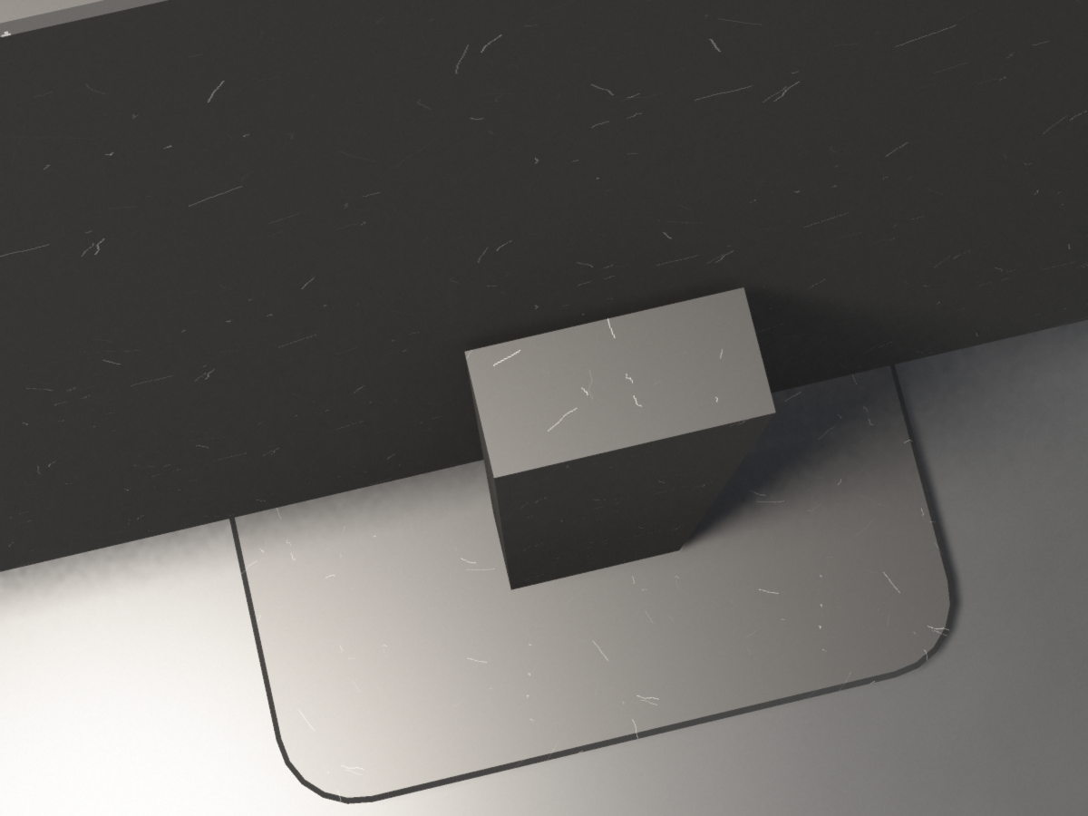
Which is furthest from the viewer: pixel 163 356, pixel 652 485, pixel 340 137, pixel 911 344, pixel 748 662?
pixel 748 662

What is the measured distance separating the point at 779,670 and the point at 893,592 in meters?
0.044

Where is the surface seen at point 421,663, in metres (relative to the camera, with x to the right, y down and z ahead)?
(-0.039, 0.080, 0.656)

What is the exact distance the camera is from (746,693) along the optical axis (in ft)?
2.150

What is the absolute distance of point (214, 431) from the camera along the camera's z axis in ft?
1.397

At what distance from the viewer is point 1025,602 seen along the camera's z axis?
2.199 ft

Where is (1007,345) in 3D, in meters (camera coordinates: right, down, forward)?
(0.152, -0.020, 0.684)

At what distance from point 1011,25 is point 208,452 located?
0.226m

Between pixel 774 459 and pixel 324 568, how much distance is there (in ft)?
0.485

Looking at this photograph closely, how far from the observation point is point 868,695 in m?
0.665

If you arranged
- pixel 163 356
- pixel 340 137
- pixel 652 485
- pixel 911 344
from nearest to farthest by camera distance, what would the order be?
1. pixel 340 137
2. pixel 163 356
3. pixel 652 485
4. pixel 911 344

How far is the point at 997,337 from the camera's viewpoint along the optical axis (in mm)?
554

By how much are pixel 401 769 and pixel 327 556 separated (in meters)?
0.071

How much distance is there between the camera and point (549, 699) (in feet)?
2.148

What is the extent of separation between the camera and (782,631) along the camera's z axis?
65.9cm

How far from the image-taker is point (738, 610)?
66.0 centimetres

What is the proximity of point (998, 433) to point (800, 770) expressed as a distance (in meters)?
0.127

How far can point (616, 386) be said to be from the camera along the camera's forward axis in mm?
397

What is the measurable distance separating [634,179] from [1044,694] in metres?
0.405

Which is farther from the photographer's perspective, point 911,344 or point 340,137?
point 911,344

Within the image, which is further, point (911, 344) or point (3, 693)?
point (3, 693)

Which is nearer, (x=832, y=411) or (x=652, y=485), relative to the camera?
(x=652, y=485)

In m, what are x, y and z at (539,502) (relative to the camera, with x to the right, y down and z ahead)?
(-0.001, 0.020, 0.449)
